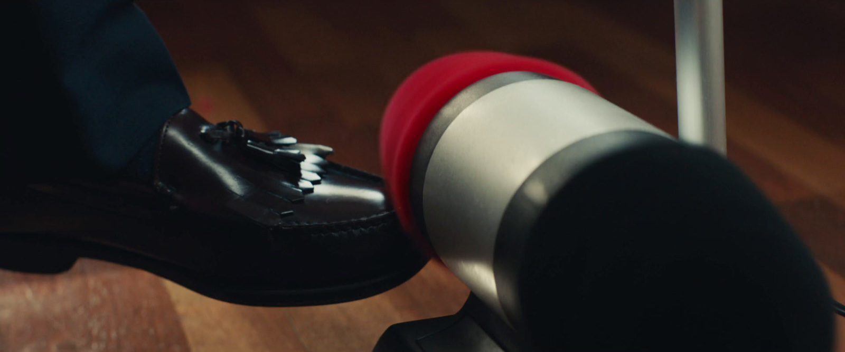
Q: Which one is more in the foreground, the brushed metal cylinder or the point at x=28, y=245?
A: brushed metal cylinder
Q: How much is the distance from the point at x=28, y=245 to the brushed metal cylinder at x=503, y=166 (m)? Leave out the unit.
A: 0.430
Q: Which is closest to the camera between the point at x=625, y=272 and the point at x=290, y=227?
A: point at x=625, y=272
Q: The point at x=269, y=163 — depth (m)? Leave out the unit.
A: 0.900
